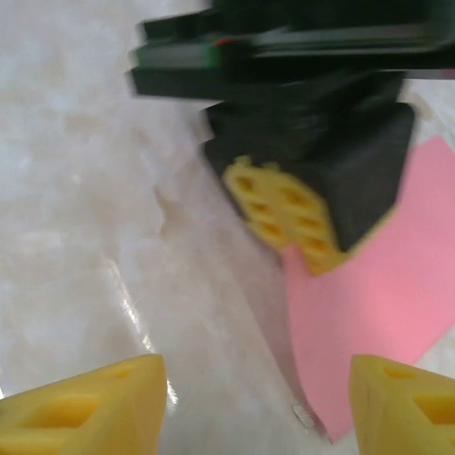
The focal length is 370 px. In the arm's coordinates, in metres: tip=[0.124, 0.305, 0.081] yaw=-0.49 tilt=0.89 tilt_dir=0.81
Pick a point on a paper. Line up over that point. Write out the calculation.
Paper: pixel (450, 239)
Where the gripper would land: (203, 377)
Offset right in the picture ≈ 0.152 m
Offset up in the picture ≈ 0.081 m
Picture right, in the arm's axes = (cos(yaw), sin(yaw)) = (cos(-0.49), sin(-0.49)) = (0.882, -0.471)
Picture up, in the arm's axes = (-sin(yaw), cos(yaw)) = (0.471, 0.882)
Move = offset right × picture right + offset up × picture up = 0.152 × (0.882, -0.471) + 0.081 × (0.471, 0.882) = (0.172, 0.000) m
New position = tip + move = (0.124, 0.305) + (0.172, 0.000) = (0.296, 0.305) m
Length of the move = √(0.172² + 0.000²) = 0.172 m
Lined up already (within 0.02 m)? 0.172 ≥ 0.02, so no
